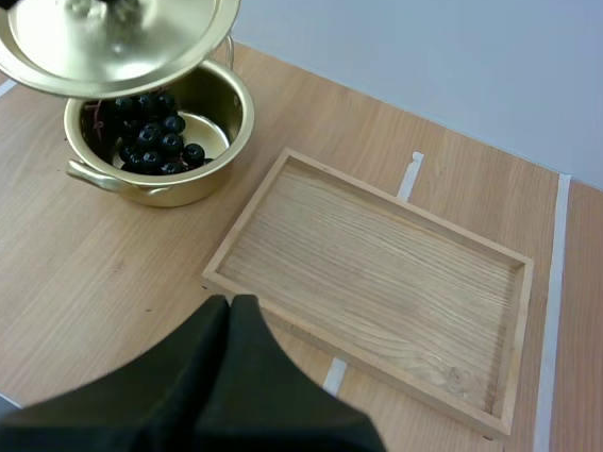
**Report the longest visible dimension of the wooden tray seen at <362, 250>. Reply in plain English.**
close to 25.9 cm

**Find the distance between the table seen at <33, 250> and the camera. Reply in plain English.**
Roughly 35.9 cm from the viewpoint.

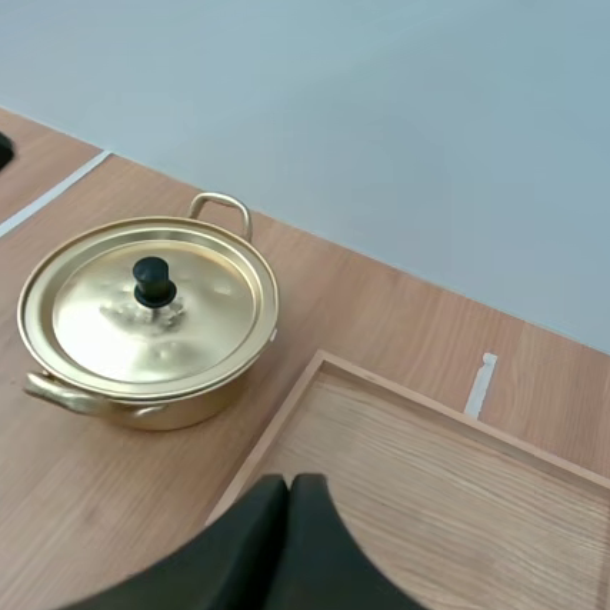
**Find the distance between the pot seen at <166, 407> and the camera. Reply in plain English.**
Roughly 34.8 cm from the viewpoint.

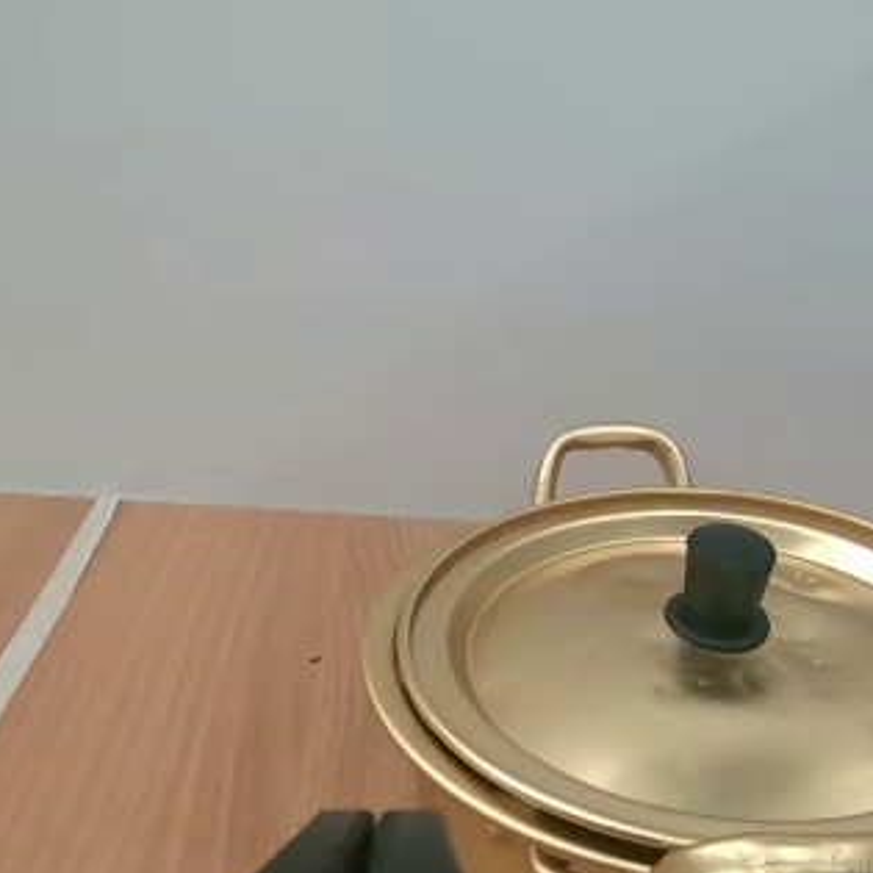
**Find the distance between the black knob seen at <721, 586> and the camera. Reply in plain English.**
Roughly 26.7 cm from the viewpoint.

